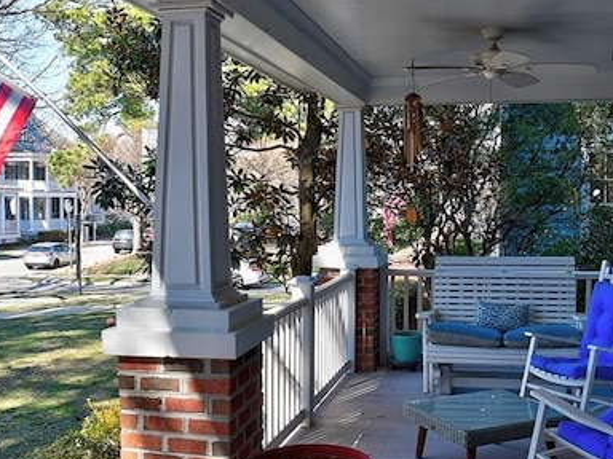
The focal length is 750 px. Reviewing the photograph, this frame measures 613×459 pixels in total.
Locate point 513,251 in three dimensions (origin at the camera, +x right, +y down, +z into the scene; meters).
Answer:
(2.87, 0.30, 10.35)

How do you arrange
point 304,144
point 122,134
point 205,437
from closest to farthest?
point 205,437
point 304,144
point 122,134

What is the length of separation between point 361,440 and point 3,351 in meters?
8.69

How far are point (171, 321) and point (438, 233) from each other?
7592 mm

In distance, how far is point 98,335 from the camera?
42.1 ft

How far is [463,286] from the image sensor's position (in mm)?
6104

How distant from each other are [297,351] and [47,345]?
28.3 ft

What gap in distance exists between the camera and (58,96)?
12202mm

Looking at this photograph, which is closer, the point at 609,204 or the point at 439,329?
the point at 439,329

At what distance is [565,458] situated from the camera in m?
4.11

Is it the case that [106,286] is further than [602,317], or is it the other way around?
[106,286]

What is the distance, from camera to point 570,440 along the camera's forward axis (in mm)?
3277

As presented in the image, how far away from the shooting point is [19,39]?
11318 mm

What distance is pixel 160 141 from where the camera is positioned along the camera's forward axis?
10.1 ft

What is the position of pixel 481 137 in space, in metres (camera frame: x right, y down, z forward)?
(2.35, -1.23, 10.05)

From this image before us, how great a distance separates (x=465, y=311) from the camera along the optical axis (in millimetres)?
6029

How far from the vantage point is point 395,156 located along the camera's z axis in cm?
940

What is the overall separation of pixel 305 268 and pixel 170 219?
203 inches

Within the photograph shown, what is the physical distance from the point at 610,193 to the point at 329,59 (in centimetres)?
643

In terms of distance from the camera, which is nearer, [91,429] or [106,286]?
[91,429]

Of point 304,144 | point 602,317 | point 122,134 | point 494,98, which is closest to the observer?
point 602,317

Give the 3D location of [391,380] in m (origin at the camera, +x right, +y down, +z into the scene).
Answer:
(0.69, 1.21, 6.03)

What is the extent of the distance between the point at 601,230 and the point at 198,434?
25.8ft
